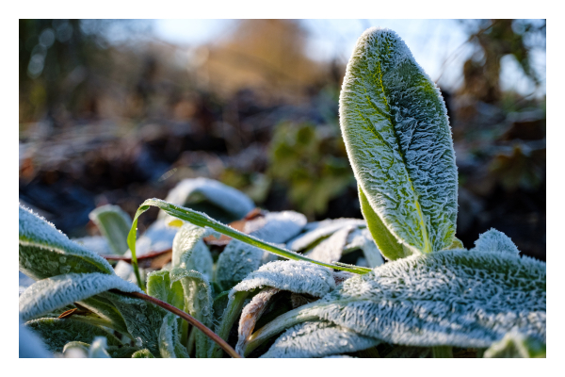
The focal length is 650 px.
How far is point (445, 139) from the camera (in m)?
0.242
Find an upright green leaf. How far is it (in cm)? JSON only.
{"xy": [398, 145], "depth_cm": 24.4}
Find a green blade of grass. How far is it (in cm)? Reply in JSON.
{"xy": [221, 229], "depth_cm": 24.4}
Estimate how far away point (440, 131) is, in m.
0.242
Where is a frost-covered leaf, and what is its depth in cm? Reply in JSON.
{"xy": [434, 301], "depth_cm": 21.7}
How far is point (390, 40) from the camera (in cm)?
23.8
